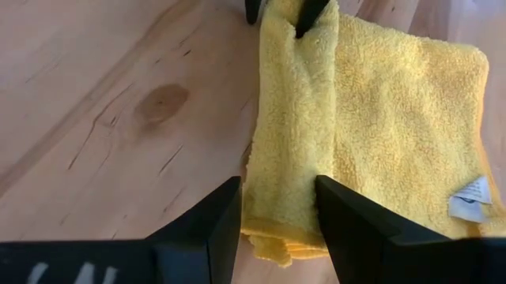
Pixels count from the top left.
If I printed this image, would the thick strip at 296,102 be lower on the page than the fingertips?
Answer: No
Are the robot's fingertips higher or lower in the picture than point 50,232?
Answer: Higher
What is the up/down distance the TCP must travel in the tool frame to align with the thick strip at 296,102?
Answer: 31 millimeters up
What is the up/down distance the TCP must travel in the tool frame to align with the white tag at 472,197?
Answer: 29 millimeters down
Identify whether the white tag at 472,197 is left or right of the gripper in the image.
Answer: Right
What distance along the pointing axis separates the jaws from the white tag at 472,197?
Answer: 36 millimeters
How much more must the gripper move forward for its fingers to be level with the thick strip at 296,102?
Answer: 24 millimeters
